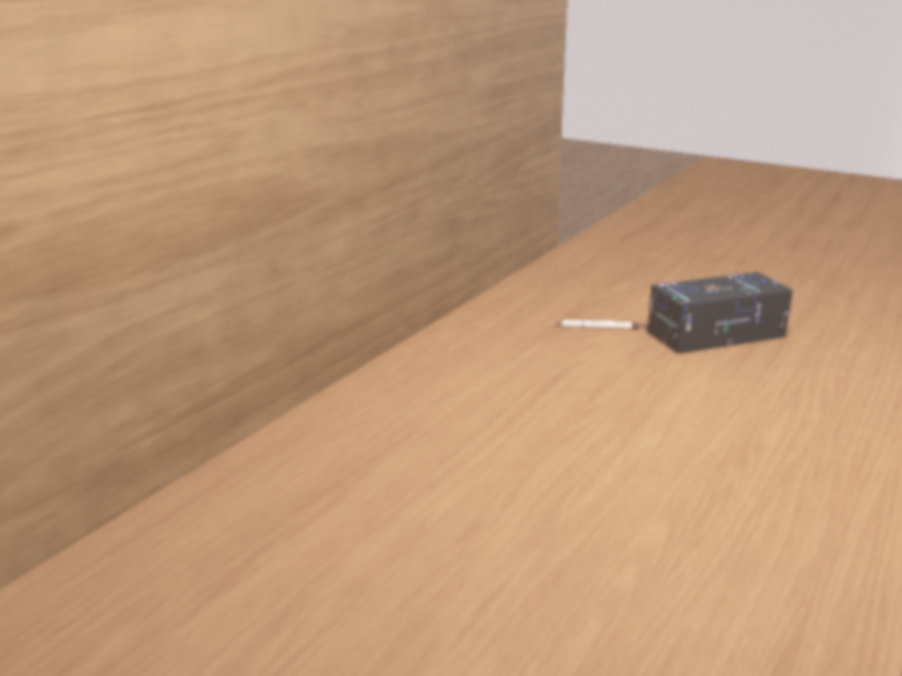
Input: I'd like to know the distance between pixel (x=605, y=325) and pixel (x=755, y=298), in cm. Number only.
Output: 17.4
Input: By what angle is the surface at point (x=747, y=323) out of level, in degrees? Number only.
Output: 90
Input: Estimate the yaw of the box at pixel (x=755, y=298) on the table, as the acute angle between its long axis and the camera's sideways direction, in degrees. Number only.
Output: 20
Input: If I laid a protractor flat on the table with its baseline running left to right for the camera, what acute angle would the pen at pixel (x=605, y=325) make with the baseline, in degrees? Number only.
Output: 6
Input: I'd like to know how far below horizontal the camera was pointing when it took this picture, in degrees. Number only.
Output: 22
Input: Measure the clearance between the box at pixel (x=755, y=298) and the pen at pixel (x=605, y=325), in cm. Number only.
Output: 1.1
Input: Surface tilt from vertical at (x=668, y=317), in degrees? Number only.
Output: 0
